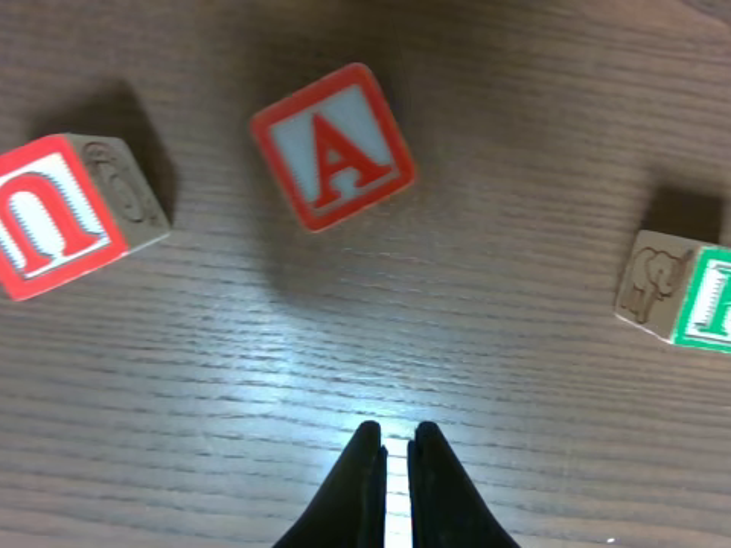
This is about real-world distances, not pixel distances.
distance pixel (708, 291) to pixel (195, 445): 0.16 m.
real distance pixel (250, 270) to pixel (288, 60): 0.06 m.
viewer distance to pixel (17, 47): 0.13 m.
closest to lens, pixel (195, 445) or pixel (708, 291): Pixel (708, 291).
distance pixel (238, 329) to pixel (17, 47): 0.10 m.
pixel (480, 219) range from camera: 0.15 m.
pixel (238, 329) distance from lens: 0.15 m.
